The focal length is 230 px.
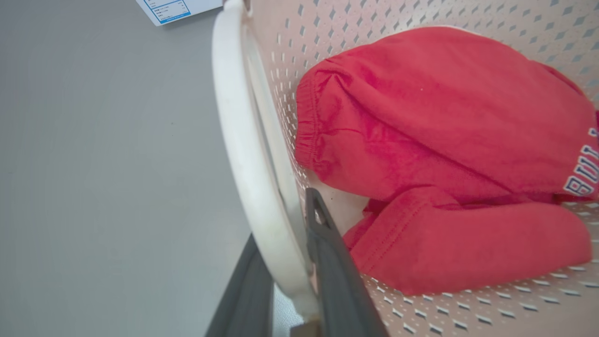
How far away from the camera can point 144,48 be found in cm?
28.2

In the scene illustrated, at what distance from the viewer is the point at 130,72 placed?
279 mm

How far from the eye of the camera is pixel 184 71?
0.862ft

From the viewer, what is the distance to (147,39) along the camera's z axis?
0.284 m

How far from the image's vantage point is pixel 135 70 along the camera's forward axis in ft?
0.910

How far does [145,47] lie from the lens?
0.282 m
